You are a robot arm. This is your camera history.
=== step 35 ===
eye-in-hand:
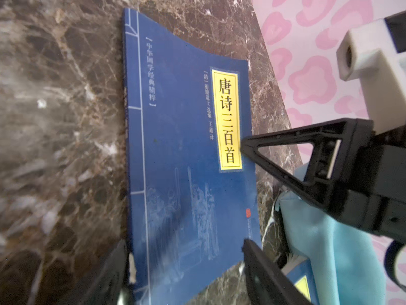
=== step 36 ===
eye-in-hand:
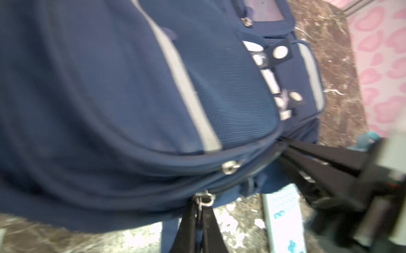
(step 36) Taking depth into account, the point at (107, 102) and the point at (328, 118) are 0.514 metres apart.
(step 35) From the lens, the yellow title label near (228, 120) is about 0.172 metres away.
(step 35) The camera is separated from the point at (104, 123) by 0.098 metres.
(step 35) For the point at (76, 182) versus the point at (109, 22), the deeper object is the point at (109, 22).
